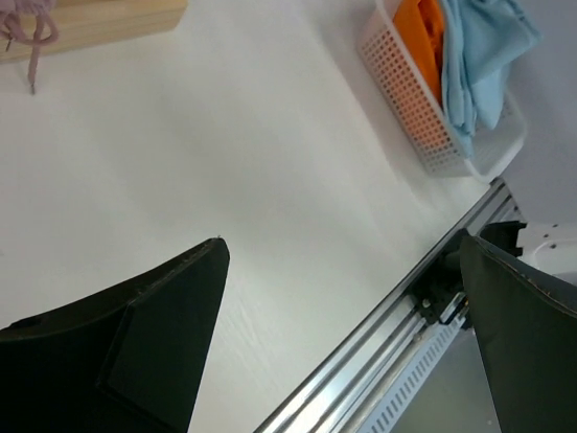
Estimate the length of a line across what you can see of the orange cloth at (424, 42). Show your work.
Physical size ≈ 5.7 cm
Opposite edges: (404, 42), (442, 42)
Size in pixels = 442 - 404 = 38 px
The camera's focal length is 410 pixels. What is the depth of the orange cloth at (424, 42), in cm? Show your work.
Distance = focal length * physical size / size in pixels = 410 * 5.7 / 38 = 61.5 cm
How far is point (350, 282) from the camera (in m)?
0.556
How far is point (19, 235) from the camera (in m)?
0.349
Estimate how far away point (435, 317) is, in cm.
62.0
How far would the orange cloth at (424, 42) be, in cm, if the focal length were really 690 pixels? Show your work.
Distance = focal length * physical size / size in pixels = 690 * 5.7 / 38 = 103.5 cm
